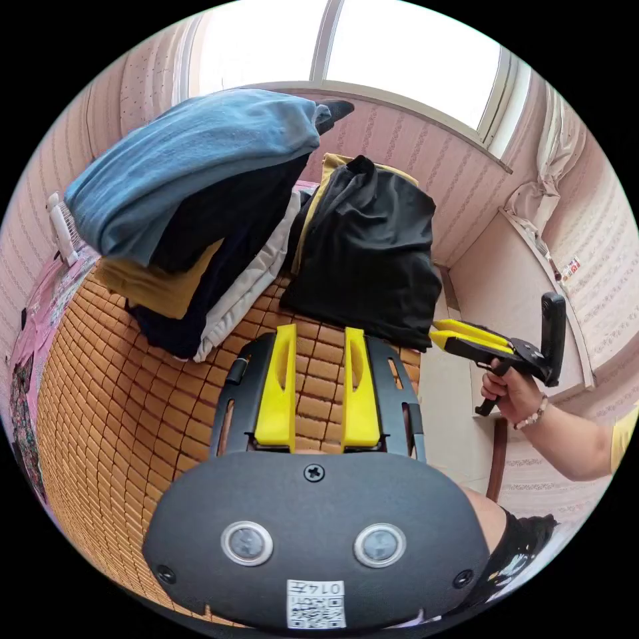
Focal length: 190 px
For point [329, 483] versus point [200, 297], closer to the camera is point [329, 483].
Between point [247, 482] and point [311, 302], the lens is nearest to point [247, 482].
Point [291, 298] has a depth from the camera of 33.0 cm.
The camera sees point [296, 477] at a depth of 4.4 cm.
